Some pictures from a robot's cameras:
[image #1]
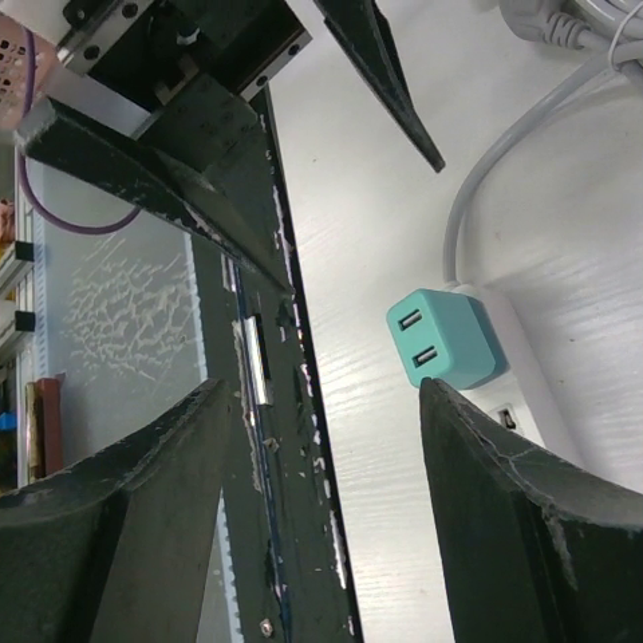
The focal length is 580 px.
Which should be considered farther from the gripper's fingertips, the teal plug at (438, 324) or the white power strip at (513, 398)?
The white power strip
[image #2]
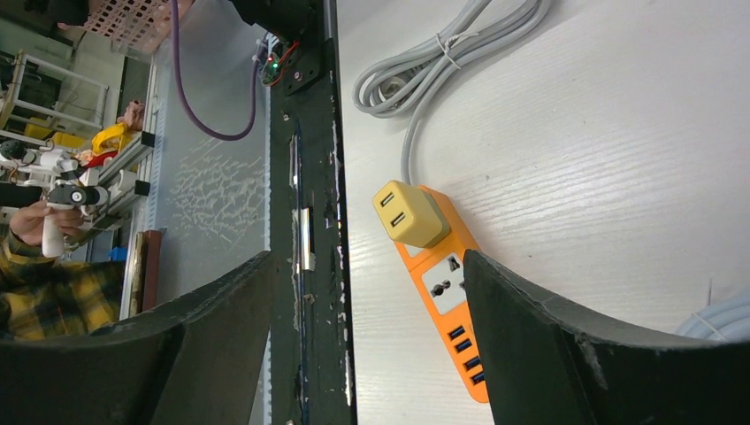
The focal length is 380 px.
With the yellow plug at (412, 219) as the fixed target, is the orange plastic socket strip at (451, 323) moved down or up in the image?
Up
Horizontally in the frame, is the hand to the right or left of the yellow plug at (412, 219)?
Left
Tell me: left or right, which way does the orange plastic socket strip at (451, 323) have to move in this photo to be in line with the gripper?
Left
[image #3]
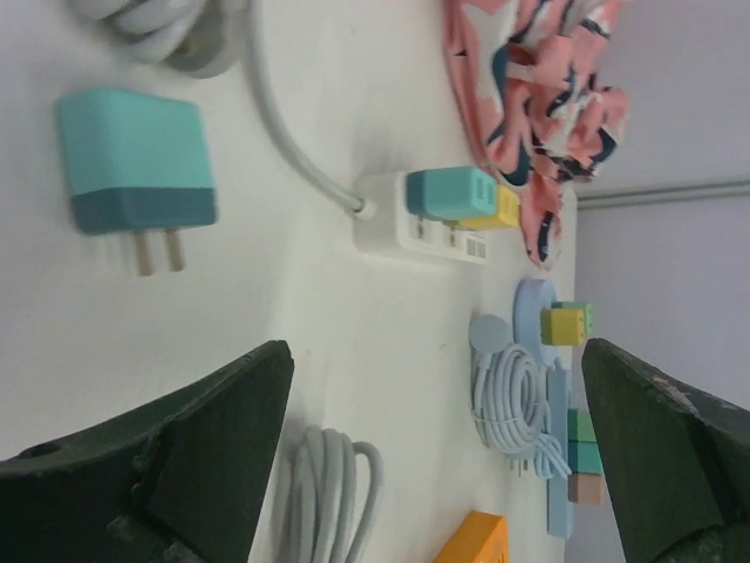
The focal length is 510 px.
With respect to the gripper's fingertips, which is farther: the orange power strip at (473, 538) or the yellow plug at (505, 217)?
The orange power strip
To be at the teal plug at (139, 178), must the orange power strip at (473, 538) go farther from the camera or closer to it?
Closer
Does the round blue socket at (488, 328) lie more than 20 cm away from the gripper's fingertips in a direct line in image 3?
Yes
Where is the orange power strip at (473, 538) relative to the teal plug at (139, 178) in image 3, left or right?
Right
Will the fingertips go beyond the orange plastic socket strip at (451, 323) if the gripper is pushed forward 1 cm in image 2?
No
